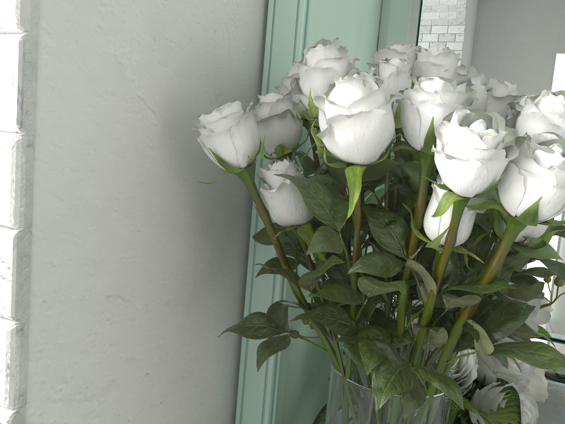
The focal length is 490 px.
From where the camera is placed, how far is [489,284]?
1.28ft

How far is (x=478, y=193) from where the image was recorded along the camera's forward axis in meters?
0.34

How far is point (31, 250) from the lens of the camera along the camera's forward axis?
1.15ft

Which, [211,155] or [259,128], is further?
[259,128]

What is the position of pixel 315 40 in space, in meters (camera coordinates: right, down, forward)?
(0.05, -0.21, 0.67)

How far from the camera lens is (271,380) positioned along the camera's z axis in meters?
0.67

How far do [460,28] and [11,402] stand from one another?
3.08ft

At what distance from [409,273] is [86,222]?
0.28 metres

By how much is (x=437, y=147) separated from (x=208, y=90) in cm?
29

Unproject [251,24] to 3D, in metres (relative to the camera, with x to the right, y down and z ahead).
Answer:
(-0.04, -0.21, 0.62)

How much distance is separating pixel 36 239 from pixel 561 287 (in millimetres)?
909

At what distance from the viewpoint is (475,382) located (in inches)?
29.0

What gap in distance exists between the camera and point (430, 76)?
0.46 metres

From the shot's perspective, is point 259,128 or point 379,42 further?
point 379,42

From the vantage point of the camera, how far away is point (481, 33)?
0.94 metres

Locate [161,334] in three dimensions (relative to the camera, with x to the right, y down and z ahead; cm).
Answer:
(-13, 15, 52)

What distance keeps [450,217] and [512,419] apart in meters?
0.37

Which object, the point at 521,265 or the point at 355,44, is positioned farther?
the point at 355,44

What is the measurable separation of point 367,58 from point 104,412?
2.48ft

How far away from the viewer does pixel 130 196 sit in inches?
17.5

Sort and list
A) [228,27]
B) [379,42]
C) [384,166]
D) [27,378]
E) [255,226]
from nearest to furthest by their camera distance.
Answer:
1. [27,378]
2. [384,166]
3. [228,27]
4. [255,226]
5. [379,42]

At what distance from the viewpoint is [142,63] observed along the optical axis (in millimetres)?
438

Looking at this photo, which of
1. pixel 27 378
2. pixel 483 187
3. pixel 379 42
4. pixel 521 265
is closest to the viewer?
pixel 483 187
